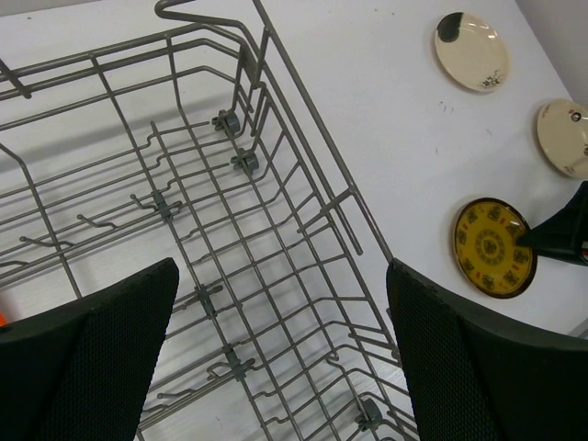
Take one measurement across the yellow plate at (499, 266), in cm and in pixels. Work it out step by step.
Physical size ≈ 15.0 cm
Edge pixels: (480, 199), (507, 298)
Size in pixels = √((507 − 480)² + (298 − 199)²) = 103 px
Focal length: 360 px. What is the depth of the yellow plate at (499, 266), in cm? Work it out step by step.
Distance = focal length × physical size ÷ size in pixels = 360 × 15.0 ÷ 103 = 52.4 cm
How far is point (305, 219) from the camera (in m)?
0.469
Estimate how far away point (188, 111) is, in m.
0.457
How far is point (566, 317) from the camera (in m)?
0.554
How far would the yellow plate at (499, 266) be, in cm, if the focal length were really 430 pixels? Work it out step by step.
Distance = focal length × physical size ÷ size in pixels = 430 × 15.0 ÷ 103 = 62.6 cm
